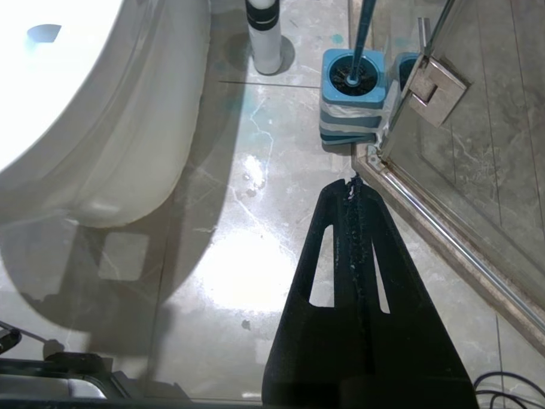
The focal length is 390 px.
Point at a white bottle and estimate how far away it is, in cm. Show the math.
Location: (262, 39)
Edge pixels: (250, 36), (280, 34)
Size in the image = √((280 - 250)² + (36 - 34)²) = 30 px
Physical size ≈ 5.4 cm
Distance from the camera = focal length × physical size / size in the image = 390 × 5.4 / 30 = 70.2 cm
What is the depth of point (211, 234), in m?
0.67
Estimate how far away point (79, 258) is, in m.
0.66
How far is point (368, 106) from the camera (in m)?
0.57
